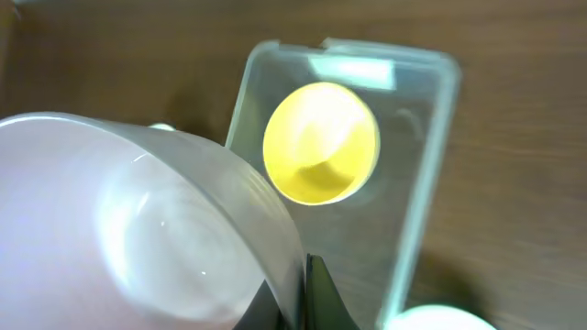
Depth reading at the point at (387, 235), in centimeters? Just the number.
31.4
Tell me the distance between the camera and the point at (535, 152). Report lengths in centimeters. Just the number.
26.9
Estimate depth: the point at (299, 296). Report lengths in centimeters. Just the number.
6.6
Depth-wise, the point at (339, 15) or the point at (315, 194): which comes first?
point at (315, 194)
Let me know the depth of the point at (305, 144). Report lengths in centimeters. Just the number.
32.8
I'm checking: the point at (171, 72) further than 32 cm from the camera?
Yes.
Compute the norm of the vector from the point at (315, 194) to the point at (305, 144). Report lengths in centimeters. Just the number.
6.0
